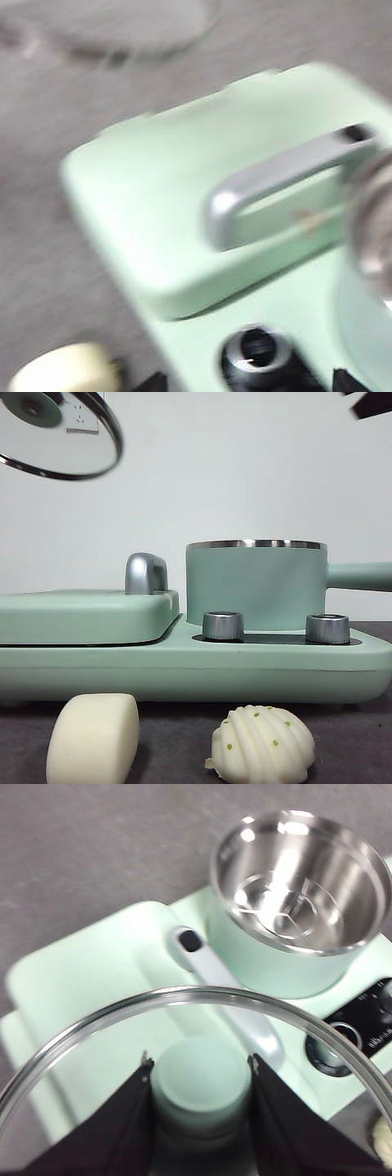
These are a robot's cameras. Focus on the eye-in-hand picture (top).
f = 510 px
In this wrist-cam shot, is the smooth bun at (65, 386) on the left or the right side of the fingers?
Left
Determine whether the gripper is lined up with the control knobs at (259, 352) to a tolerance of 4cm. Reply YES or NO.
NO
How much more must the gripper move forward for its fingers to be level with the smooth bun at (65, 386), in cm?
16.7cm
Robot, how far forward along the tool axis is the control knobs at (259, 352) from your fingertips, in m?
0.150m
